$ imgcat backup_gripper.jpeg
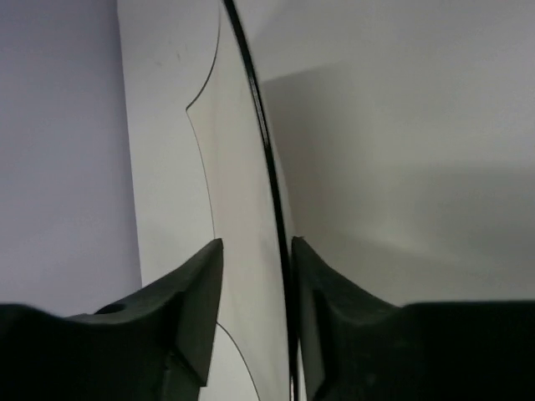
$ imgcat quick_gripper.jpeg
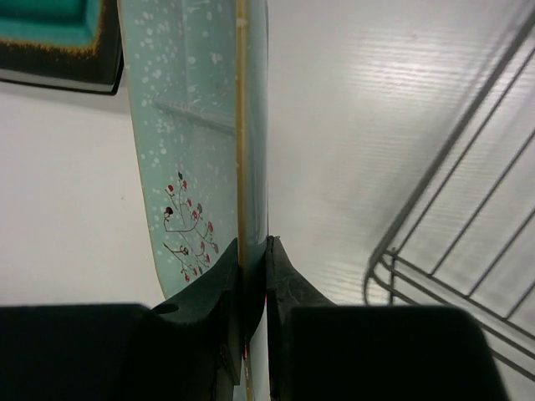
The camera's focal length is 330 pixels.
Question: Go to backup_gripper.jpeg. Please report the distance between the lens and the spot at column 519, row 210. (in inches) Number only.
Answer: 5

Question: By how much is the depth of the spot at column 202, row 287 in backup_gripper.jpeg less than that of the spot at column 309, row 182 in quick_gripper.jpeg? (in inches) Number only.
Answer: 6

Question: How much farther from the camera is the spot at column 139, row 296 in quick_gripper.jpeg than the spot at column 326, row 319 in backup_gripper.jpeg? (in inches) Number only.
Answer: 10

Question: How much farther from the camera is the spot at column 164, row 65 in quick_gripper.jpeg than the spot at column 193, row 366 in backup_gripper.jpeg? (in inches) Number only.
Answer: 3

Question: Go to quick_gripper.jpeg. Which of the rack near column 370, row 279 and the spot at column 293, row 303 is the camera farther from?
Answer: rack near column 370, row 279

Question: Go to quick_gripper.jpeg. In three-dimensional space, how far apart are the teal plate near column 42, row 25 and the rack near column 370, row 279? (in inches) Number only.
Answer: 13

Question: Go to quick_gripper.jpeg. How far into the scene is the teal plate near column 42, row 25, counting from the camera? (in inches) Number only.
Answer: 10

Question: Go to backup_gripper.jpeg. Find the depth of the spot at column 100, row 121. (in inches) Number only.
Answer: 19

